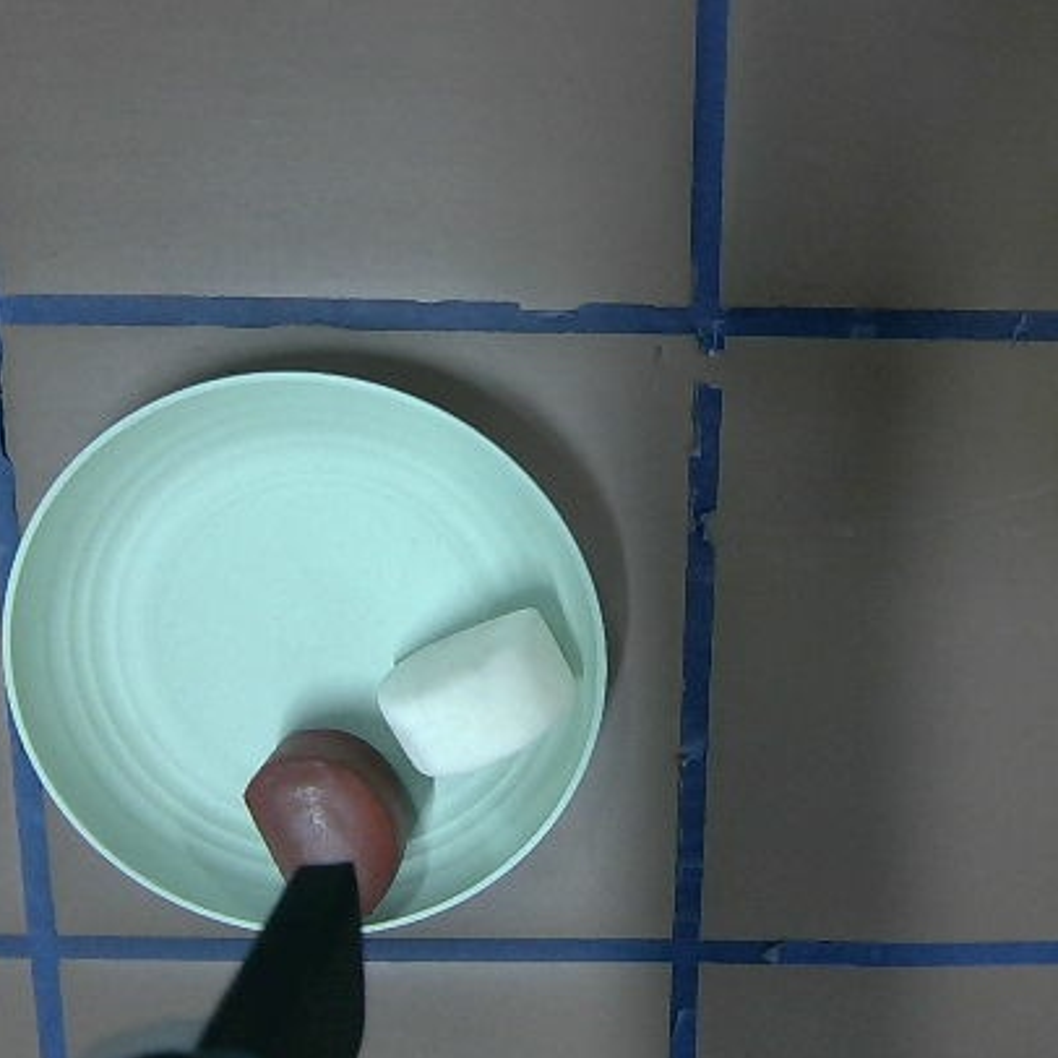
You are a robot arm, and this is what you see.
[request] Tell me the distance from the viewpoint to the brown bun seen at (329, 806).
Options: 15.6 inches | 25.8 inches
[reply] 15.6 inches
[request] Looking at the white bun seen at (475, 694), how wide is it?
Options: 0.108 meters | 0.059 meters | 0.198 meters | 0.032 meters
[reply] 0.059 meters
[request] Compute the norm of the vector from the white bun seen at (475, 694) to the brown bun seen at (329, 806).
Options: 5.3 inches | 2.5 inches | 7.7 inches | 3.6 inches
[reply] 2.5 inches
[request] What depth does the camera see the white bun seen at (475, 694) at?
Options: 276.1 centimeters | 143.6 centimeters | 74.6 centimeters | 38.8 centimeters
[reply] 38.8 centimeters
